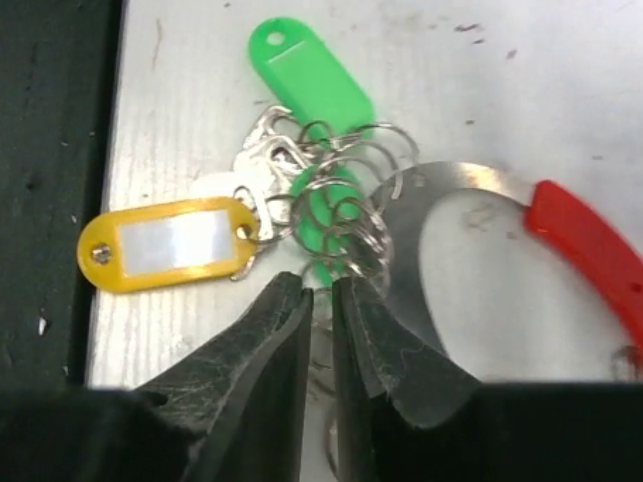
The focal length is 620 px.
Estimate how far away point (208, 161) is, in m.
0.180
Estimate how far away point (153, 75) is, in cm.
18.4
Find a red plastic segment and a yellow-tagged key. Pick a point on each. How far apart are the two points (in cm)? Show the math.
Red plastic segment: pixel (563, 222), depth ≈ 18.1 cm
Yellow-tagged key: pixel (167, 243), depth ≈ 16.9 cm
Difference in the image plane ≈ 11.4 cm
Depth difference = 18.1 − 16.9 = 1.2 cm
Distance = √(difference in the image plane² + depth difference²) = √(11.4² + 1.2²) = 11.5 cm
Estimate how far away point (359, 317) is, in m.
0.110
